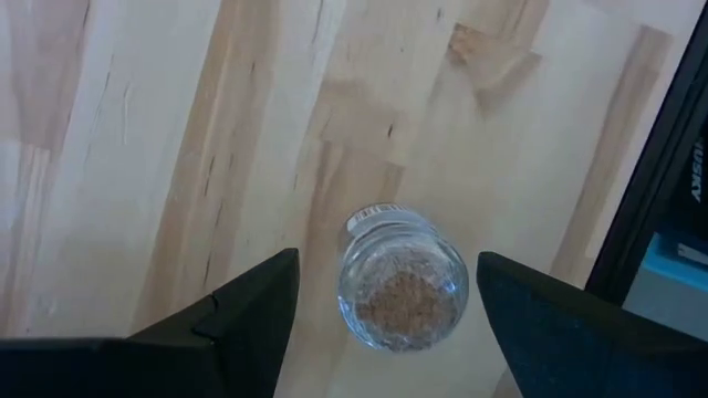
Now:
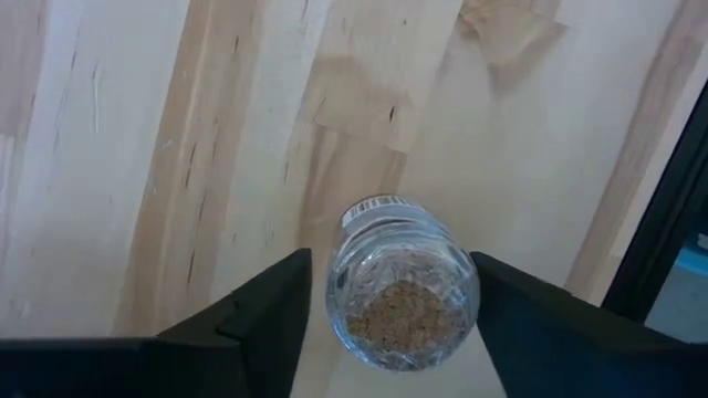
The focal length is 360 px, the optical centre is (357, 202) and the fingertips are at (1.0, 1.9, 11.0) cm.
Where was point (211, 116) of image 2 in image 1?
[229, 132]
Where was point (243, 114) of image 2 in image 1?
[258, 130]
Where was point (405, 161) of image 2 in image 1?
[402, 174]
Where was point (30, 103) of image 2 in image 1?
[66, 120]
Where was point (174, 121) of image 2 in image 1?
[195, 135]
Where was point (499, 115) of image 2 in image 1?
[484, 132]
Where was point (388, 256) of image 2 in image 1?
[390, 252]
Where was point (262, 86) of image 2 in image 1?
[275, 106]
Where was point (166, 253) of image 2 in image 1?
[185, 256]
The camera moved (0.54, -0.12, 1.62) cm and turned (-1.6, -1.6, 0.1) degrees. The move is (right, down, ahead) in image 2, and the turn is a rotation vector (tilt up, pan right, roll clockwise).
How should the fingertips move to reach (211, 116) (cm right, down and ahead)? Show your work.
Same point in image 1: (229, 132)
Lens distortion: small
With the camera's turn undone = (229, 132) rotated by (1.6, 1.6, -0.1) degrees = (239, 122)
Shift in x = 239 - 211 = 28 px
Pixels from centre = 239 - 357 = -118 px
Depth = (focal length * move right - pixels from centre * move ahead) / shift = (360 * 0.54 - (-118) * 1.62) / 28 = (194.4 - (-191.16)) / 28 = 385.56 / 28 = 13.8 cm
Right of the camera = (x - centre x) * depth / focal length = (211 - 357) * 13.8 / 360 = -5.6 cm
Down from the camera = (y - centre y) * depth / focal length = (116 - 202) * 13.8 / 360 = -3.3 cm
Offset = (right, down, depth) - fingertips = (-5.6, -3.3, 13.8) - (1.0, 1.9, 11.0) = (-6.6, -5.2, 2.8) cm
Would the fingertips close on that exact spot? no
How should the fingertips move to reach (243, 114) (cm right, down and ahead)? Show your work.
Same point in image 1: (258, 130)
Lens distortion: small
With the camera's turn undone = (258, 130) rotated by (1.6, 1.6, -0.1) degrees = (268, 120)
Shift in x = 268 - 243 = 25 px
Pixels from centre = 268 - 357 = -89 px
Depth = (focal length * move right - pixels from centre * move ahead) / shift = (360 * 0.54 - (-89) * 1.62) / 25 = (194.4 - (-144.18)) / 25 = 338.58 / 25 = 13.5 cm
Right of the camera = (x - centre x) * depth / focal length = (243 - 357) * 13.5 / 360 = -4.3 cm
Down from the camera = (y - centre y) * depth / focal length = (114 - 202) * 13.5 / 360 = -3.3 cm
Offset = (right, down, depth) - fingertips = (-4.3, -3.3, 13.5) - (1.0, 1.9, 11.0) = (-5.3, -5.2, 2.5) cm
Would the fingertips close on that exact spot? no
